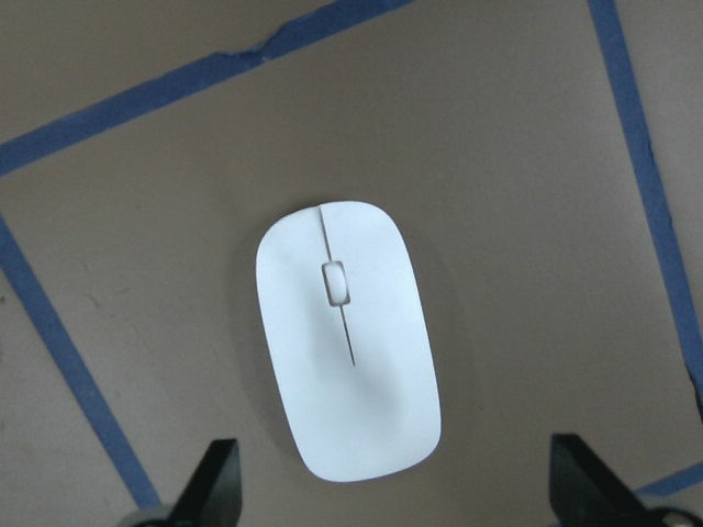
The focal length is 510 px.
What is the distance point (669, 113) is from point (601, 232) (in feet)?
0.173

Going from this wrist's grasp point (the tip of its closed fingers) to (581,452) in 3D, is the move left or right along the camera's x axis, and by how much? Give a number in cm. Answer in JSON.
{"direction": "right", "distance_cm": 4.7}

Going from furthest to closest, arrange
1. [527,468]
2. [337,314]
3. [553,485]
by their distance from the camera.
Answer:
[527,468]
[337,314]
[553,485]

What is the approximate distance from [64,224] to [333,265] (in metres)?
0.103

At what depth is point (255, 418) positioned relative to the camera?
21.2 centimetres

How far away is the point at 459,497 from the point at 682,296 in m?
0.130

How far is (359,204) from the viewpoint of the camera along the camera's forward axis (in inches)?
7.21

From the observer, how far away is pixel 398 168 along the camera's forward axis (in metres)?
0.196

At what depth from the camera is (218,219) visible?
19.5cm

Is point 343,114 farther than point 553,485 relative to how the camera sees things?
Yes

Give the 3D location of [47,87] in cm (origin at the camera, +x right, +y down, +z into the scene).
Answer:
(-11.1, -6.2, 18.1)

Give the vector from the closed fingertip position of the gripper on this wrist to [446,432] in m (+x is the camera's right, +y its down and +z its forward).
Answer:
(0.027, 0.014, 0.060)

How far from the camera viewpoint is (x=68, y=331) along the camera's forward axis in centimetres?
19.9

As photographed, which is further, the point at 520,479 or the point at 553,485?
the point at 520,479

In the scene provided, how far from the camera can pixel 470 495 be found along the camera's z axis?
22.7 centimetres

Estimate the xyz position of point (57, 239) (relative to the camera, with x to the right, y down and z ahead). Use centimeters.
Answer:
(-11.4, -0.8, 19.1)

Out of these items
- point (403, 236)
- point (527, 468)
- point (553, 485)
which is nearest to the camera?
point (553, 485)

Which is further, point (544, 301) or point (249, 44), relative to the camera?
point (544, 301)

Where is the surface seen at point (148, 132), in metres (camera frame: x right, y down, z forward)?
(-0.077, -0.047, 0.186)

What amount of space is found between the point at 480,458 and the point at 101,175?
0.637 ft

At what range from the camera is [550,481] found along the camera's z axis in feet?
0.479

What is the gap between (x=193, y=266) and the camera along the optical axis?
19.7 centimetres

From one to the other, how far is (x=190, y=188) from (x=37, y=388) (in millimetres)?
102

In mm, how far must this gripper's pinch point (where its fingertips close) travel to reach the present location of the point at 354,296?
53

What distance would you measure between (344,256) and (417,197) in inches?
1.61

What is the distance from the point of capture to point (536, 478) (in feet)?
0.748

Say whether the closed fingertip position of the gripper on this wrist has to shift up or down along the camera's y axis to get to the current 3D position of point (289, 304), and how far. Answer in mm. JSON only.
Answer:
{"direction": "up", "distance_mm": 44}
